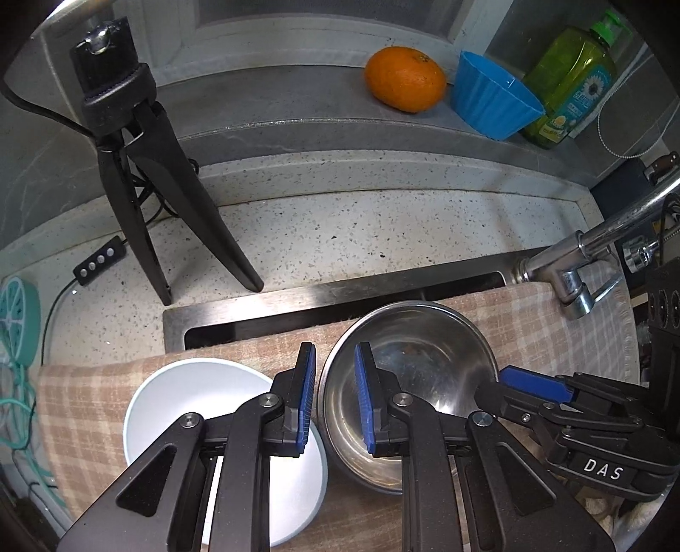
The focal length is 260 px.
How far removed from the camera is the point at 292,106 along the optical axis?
0.183m

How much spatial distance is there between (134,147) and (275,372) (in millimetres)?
155

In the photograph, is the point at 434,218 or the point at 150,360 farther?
the point at 434,218

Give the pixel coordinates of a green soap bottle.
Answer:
(574, 77)

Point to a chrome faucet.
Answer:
(574, 263)

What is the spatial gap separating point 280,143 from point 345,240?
0.108 metres

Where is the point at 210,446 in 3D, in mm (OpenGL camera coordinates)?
(-39, -51, -62)

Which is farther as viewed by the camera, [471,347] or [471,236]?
[471,236]

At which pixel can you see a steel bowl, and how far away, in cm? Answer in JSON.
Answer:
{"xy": [425, 361], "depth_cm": 15.7}

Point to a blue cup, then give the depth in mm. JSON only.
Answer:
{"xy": [493, 98], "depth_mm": 170}

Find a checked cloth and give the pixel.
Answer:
(85, 404)

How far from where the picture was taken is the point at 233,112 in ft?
0.567

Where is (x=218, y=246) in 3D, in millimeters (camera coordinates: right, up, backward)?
(-70, 21, -145)

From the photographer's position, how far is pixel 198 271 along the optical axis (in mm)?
211

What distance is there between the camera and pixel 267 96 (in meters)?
0.184

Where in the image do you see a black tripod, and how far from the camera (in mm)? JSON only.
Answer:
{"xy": [127, 201], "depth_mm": 93}

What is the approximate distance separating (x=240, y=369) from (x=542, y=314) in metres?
0.294

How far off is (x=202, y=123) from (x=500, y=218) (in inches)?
14.16

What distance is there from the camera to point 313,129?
0.189m

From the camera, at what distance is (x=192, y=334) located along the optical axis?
19.2cm

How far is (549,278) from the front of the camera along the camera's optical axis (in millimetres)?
224

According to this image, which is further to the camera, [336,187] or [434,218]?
[434,218]

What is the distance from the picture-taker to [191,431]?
0.061m
